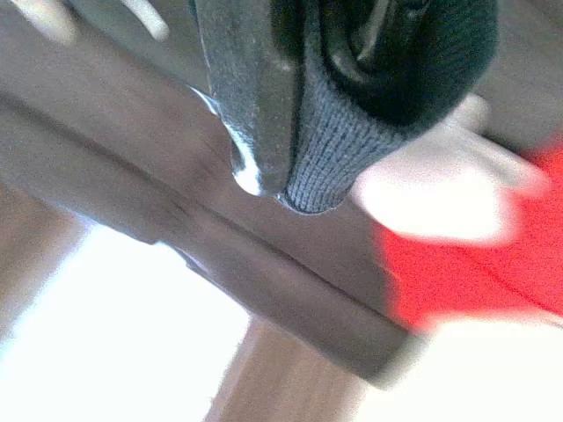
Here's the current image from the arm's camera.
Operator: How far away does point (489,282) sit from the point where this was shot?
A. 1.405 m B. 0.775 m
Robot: B.
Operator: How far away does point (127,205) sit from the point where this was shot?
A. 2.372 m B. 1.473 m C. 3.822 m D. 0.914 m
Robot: D.
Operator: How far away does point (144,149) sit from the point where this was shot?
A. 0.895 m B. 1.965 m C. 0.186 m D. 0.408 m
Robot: A.
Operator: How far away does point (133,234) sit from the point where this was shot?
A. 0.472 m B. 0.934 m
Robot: B.
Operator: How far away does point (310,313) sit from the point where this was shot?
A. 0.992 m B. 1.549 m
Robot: A.
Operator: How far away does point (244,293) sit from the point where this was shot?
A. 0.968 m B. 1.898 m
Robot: A.
